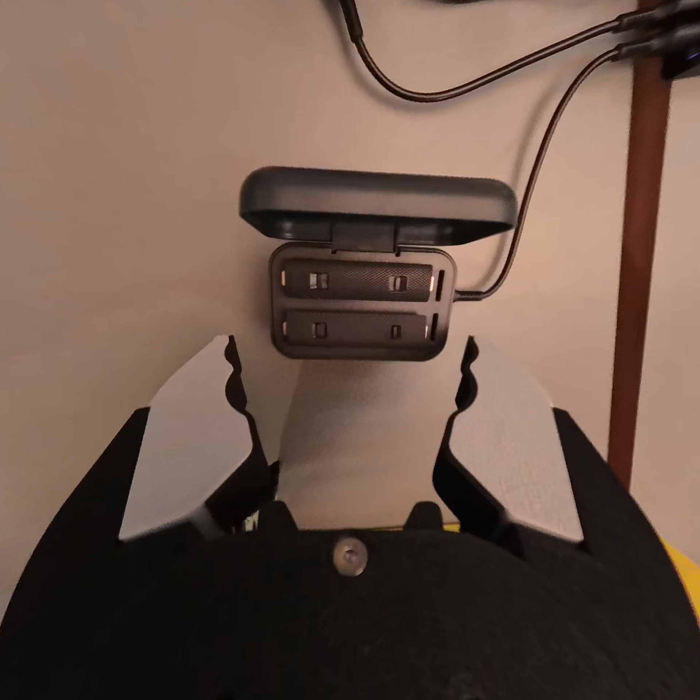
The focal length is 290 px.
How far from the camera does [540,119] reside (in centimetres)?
14.6

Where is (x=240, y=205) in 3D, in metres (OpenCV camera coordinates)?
(-0.028, -0.037, 0.076)

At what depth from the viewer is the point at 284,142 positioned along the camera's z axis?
0.142 meters

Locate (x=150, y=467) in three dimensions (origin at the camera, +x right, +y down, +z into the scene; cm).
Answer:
(-4.6, 2.7, 6.8)

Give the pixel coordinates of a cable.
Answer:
(513, 248)

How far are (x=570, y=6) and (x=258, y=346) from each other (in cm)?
22.0

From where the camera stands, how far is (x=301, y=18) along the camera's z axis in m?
0.128

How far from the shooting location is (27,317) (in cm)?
16.1

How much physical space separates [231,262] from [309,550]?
0.147m

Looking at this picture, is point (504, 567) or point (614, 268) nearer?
point (504, 567)

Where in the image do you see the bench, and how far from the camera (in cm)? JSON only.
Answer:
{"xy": [113, 189], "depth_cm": 14.4}

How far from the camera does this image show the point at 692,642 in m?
0.044

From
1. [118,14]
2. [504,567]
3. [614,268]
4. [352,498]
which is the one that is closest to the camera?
[504,567]

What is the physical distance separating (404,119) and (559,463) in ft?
0.519

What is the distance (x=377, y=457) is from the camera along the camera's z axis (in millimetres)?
206

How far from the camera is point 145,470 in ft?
0.220

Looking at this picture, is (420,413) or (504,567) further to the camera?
(420,413)

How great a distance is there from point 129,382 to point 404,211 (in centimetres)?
18.7

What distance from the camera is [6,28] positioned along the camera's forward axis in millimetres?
123
